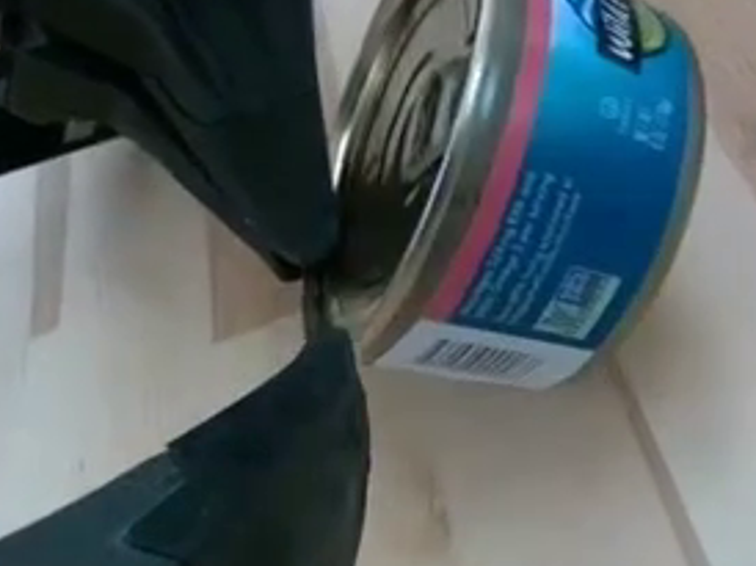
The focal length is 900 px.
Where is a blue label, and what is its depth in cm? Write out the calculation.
Location: (569, 258)
Edges: (541, 341), (634, 0)
Apparent size = √((634 - 541)² + (341 - 0)²) = 353 px
Real size ≈ 5.8 cm
Distance = focal length · real size / apparent size = 900 · 5.8 / 353 = 14.8 cm
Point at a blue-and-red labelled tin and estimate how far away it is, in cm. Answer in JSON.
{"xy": [522, 111], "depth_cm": 12.7}
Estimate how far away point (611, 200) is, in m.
0.135
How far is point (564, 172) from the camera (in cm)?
13.0
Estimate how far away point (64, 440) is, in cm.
21.3
